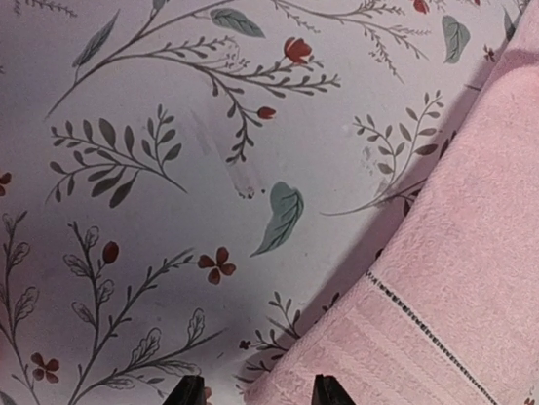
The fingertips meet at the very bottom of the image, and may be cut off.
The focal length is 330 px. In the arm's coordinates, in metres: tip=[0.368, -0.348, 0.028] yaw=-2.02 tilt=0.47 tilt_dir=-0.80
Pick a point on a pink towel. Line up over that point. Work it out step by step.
Pink towel: pixel (440, 341)
Where the gripper would land: (248, 359)
Error right in the picture ~ 0.085 m
Error up in the picture ~ 0.000 m
Picture right, in the arm's axes = (cos(yaw), sin(yaw)) = (cos(-2.02), sin(-2.02)) = (-0.434, -0.901)
Picture up, in the arm's axes = (-sin(yaw), cos(yaw)) = (0.901, -0.434)
Move = error right * picture right + error up * picture up = 0.085 * (-0.434, -0.901) + 0.000 * (0.901, -0.434) = (-0.037, -0.077) m
Target = tip + move = (0.368, -0.348) + (-0.037, -0.077) = (0.331, -0.425) m
Distance to move = sqrt((-0.037)**2 + (-0.077)**2) = 0.085 m
Lined up already (within 0.02 m)? 0.085 >= 0.02, so no
